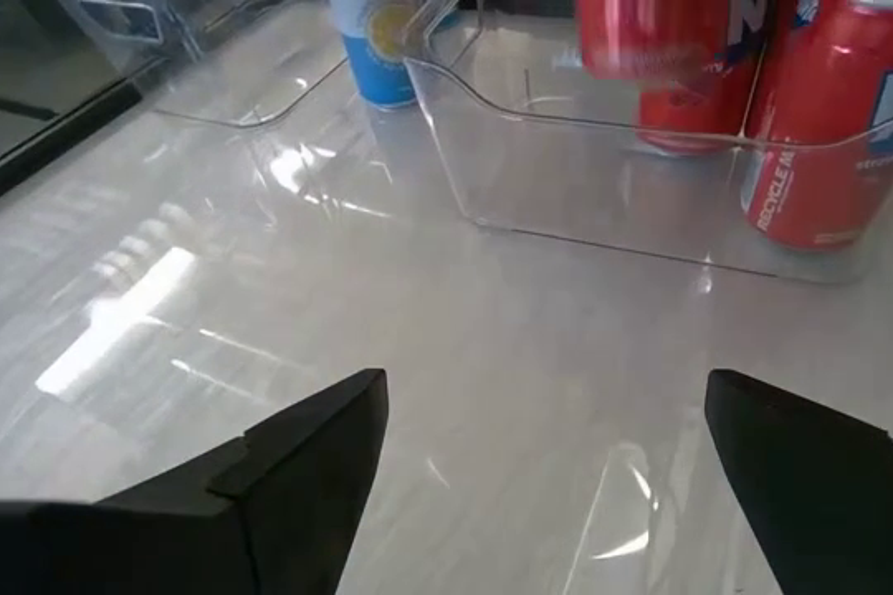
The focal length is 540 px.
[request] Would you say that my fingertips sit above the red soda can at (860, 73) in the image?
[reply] No.
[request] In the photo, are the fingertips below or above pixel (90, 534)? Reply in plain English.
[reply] In the photo, the fingertips are above pixel (90, 534).
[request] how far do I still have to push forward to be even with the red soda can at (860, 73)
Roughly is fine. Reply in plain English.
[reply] Along where the gripper points, the separation between its tips and the red soda can at (860, 73) is 5 inches.
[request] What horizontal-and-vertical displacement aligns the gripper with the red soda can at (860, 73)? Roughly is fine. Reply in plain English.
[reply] In the wrist camera view, aligning the jaws with the red soda can at (860, 73) takes a move of 5 inches right and 3 inches up.
